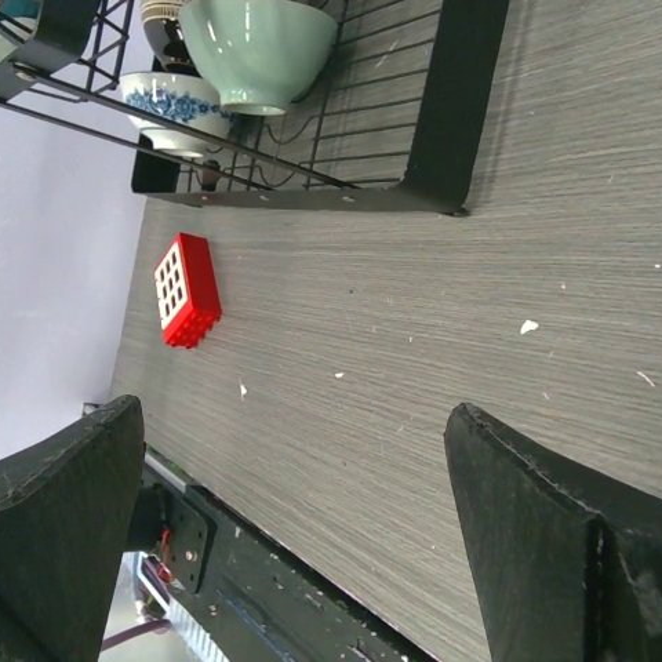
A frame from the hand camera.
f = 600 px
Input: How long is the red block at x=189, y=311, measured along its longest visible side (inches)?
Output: 4.4 in
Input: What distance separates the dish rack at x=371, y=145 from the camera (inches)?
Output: 16.8 in
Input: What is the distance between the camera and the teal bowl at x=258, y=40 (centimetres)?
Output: 40.6 cm
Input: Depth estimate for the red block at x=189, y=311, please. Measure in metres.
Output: 0.560 m
